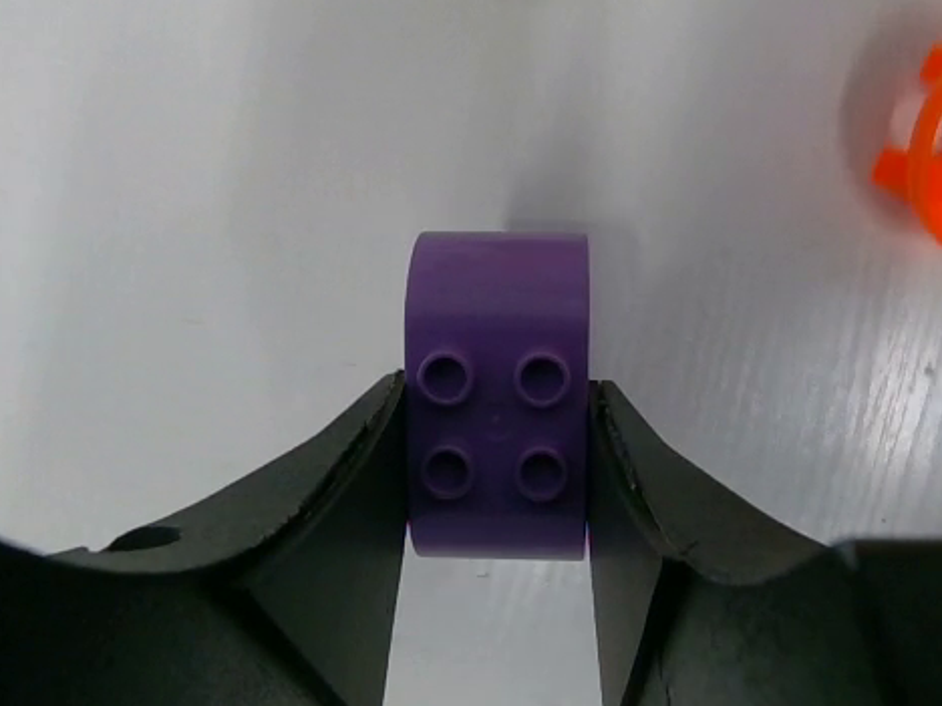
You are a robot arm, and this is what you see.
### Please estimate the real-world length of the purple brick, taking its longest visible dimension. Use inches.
2.2 inches

